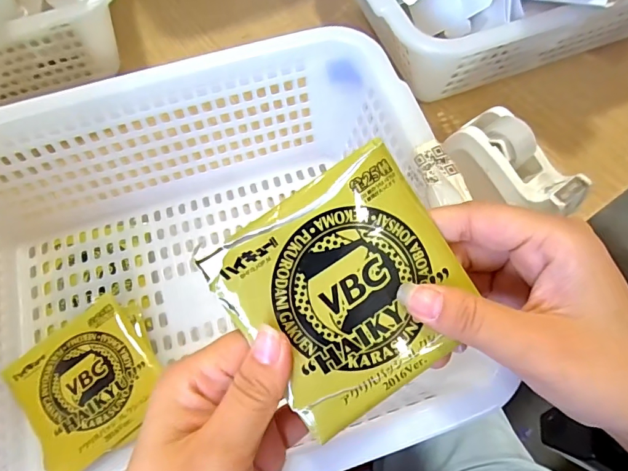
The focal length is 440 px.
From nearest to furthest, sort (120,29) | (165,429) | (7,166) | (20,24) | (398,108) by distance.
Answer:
1. (165,429)
2. (398,108)
3. (7,166)
4. (20,24)
5. (120,29)

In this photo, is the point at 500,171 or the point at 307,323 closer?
the point at 307,323

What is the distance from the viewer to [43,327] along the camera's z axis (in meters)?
0.332

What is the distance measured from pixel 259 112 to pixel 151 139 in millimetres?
84

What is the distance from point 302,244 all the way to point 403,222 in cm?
4.0

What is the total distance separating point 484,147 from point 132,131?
0.266m

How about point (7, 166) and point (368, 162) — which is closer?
point (368, 162)

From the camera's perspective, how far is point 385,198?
17.0 centimetres

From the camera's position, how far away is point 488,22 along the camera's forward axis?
34.9 centimetres

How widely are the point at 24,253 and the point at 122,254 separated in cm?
7.9

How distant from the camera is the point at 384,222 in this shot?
0.170 meters

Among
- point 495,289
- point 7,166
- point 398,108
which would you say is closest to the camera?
point 495,289

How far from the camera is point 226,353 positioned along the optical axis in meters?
0.170

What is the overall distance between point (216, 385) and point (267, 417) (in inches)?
0.90

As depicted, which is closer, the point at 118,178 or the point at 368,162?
the point at 368,162

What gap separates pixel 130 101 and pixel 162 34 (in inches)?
9.22

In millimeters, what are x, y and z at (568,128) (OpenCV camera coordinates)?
(238, -100, 411)

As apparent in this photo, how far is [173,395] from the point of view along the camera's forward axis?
0.529ft

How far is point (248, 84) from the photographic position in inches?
12.52

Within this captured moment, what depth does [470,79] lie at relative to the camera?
0.399 metres

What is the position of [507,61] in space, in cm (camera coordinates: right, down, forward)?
(17.3, -15.6, 39.5)

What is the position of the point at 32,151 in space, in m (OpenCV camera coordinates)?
(-0.198, -0.059, 0.309)

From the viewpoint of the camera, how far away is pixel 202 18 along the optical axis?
49.7cm
